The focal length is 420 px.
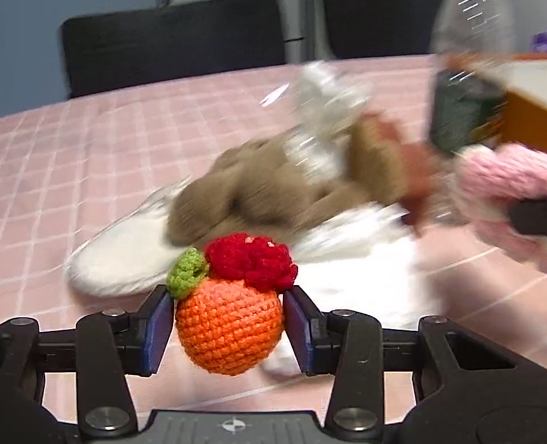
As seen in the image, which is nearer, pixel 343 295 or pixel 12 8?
pixel 343 295

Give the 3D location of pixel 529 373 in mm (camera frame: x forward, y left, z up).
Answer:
(65, -48, -29)

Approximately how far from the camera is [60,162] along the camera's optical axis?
0.439m

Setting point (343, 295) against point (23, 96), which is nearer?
point (343, 295)

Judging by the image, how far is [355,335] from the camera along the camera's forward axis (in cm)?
9.2

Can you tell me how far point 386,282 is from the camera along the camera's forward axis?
0.779 feet

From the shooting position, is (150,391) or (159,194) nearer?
(150,391)

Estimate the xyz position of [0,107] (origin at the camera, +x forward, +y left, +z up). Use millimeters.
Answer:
(1639, 1276, 526)

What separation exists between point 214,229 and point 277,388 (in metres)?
0.096

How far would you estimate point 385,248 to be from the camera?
26.0 cm

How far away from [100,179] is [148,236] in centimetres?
14.1

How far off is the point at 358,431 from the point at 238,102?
1.768 feet

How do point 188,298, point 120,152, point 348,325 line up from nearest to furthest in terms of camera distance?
point 348,325
point 188,298
point 120,152

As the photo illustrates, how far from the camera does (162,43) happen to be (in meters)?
0.658

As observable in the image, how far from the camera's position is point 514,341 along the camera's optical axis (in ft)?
0.778

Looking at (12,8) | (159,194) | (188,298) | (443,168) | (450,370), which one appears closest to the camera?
(450,370)

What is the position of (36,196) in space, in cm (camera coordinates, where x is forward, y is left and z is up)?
(38.3, 24.1, 2.3)

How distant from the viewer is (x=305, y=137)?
333 millimetres

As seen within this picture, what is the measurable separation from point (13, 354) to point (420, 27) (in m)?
0.932

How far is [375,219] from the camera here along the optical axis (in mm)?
269

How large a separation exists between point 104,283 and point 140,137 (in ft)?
0.889

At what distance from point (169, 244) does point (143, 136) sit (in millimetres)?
237

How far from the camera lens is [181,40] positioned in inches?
26.23
